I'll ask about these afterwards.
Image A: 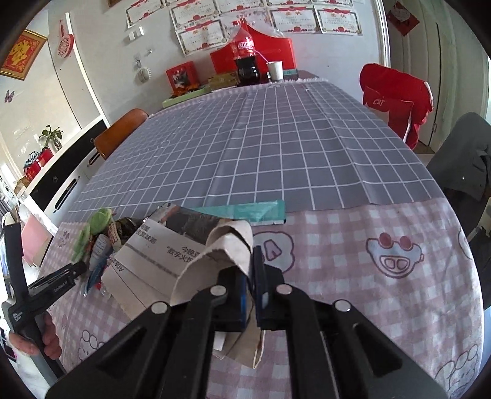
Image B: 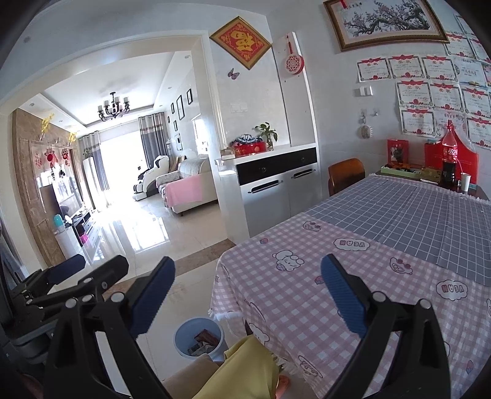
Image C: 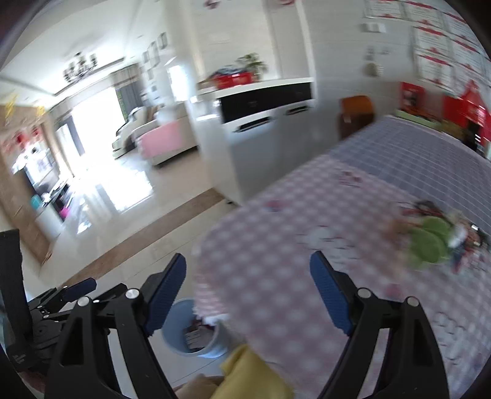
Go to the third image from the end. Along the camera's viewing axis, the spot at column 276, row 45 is 654 mm out.
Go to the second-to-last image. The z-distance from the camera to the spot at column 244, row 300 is 370 mm.
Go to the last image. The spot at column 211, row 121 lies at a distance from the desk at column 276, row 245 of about 1011 mm.
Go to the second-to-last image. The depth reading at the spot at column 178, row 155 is 4820 mm.
